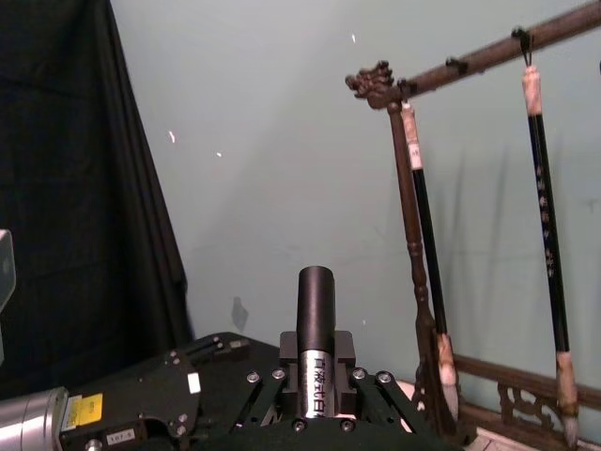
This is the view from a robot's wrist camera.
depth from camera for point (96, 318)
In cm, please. 79
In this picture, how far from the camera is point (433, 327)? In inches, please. 12
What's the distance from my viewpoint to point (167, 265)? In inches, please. 34
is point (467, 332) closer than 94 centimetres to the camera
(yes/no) Yes.
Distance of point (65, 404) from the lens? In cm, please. 27
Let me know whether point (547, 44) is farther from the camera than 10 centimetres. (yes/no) Yes.
